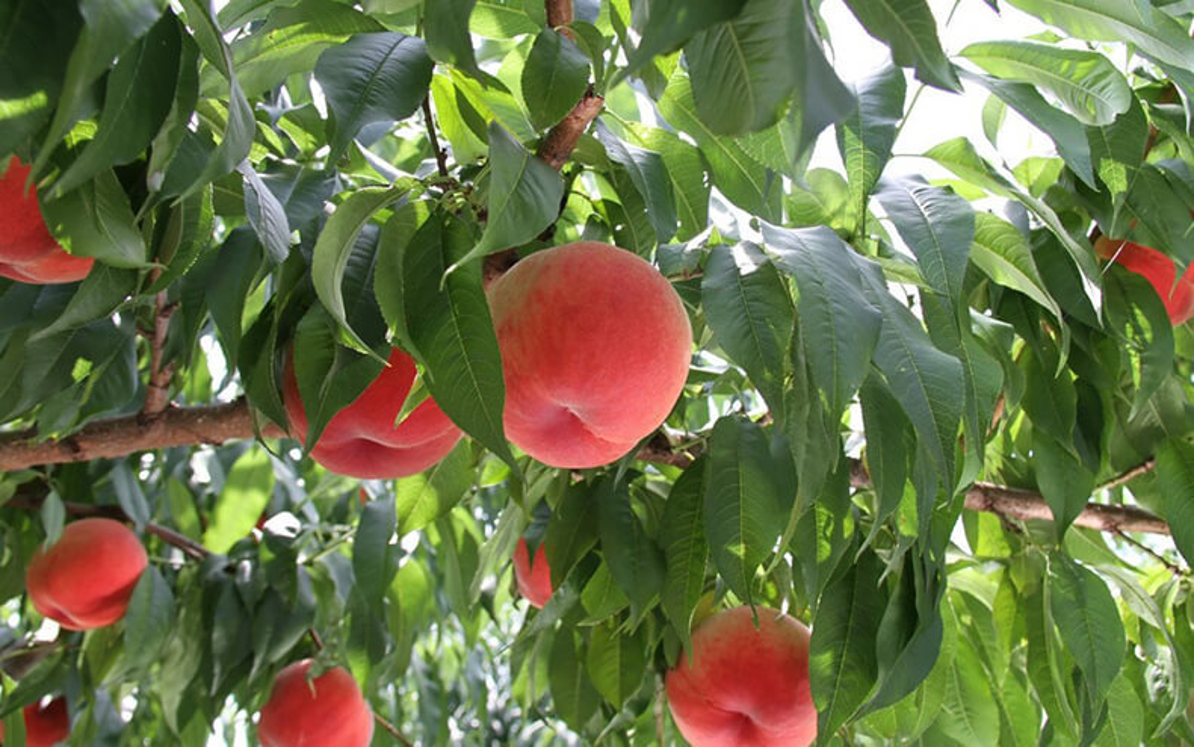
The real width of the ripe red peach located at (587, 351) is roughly 3 in.
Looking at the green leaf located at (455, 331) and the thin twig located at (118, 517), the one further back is the thin twig.
